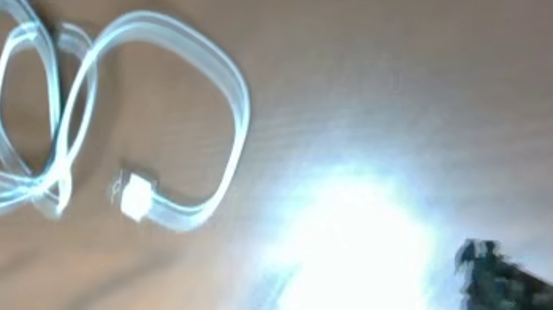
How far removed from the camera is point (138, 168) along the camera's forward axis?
0.873 feet

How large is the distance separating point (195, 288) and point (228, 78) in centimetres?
11.8

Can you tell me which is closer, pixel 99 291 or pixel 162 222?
pixel 162 222

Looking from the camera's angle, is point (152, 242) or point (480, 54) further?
point (152, 242)

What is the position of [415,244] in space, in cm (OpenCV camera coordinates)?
(5.7, 3.7, 22.6)

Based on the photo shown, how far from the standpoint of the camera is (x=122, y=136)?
263 millimetres

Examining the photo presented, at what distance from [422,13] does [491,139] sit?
54 mm

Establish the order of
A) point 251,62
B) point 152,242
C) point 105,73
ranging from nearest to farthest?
point 251,62 → point 105,73 → point 152,242

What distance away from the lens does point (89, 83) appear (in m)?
0.26

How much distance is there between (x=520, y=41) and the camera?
0.626 ft

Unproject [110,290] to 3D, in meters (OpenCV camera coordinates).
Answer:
(-0.100, 0.082, 0.301)

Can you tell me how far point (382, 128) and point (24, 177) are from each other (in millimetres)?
217

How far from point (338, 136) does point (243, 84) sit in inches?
1.88

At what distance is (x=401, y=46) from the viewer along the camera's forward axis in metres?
0.20

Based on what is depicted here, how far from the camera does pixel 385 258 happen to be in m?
0.23

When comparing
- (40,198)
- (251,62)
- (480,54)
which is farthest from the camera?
(40,198)

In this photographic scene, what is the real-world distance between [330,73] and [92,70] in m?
0.12

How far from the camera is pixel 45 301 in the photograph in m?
0.33

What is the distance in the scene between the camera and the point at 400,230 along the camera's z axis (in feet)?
0.74

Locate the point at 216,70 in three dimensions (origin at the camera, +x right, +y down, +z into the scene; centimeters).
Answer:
(-2.8, -3.9, 23.4)

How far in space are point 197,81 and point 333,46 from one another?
0.216 ft

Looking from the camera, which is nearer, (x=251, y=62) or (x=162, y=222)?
(x=251, y=62)

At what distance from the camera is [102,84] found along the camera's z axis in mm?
259
